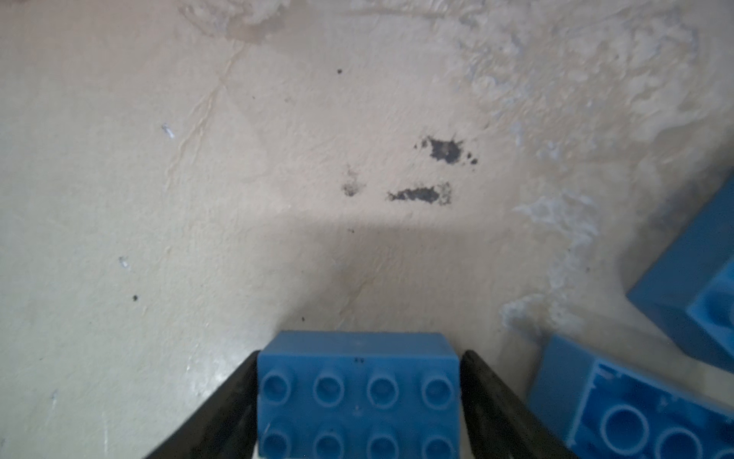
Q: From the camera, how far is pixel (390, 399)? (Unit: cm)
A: 7.8cm from the camera.
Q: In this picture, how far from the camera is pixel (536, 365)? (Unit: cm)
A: Approximately 9.6cm.
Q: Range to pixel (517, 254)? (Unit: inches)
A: Around 3.8in.
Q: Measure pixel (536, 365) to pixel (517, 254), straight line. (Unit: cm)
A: roughly 4.0cm
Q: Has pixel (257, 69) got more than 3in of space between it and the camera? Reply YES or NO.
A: YES
